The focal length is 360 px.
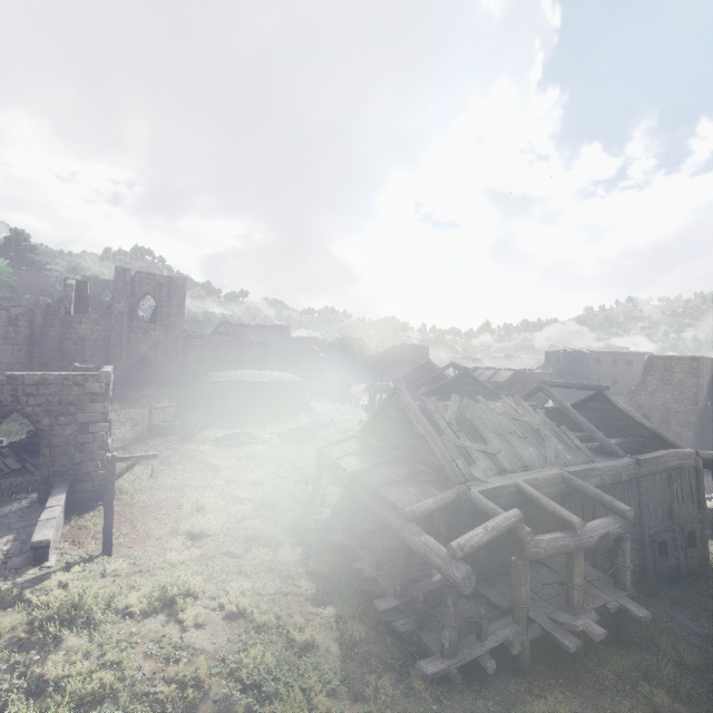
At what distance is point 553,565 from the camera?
1285cm

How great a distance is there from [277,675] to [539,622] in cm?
736

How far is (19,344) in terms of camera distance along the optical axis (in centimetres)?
2819

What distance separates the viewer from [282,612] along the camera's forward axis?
1033 centimetres

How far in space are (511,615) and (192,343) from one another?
3461 centimetres

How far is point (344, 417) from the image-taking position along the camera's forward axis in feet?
111

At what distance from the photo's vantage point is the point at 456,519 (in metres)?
12.4

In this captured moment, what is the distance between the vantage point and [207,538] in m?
14.2

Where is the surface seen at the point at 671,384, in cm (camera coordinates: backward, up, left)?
(-3431, -273, -3029)

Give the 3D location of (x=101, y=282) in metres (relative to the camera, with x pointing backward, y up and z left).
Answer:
(-52.16, 10.84, 37.24)

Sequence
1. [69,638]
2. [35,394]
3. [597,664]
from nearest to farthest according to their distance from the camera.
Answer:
[69,638]
[597,664]
[35,394]

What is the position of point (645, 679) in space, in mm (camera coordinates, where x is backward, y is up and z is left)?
(-10352, -9365, -8394)

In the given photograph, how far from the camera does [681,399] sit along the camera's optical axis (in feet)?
110

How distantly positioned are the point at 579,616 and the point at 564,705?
8.83 ft

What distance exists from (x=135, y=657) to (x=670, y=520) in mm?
21273

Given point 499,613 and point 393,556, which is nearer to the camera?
point 499,613

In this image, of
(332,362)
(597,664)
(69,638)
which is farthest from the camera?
(332,362)

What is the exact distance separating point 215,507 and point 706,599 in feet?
70.8

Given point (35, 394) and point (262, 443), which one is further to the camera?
point (262, 443)

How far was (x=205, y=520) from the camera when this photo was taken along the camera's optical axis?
1480 centimetres

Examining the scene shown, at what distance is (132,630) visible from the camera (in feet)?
28.1

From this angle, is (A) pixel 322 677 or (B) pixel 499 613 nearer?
(A) pixel 322 677

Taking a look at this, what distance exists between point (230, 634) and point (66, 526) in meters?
8.75
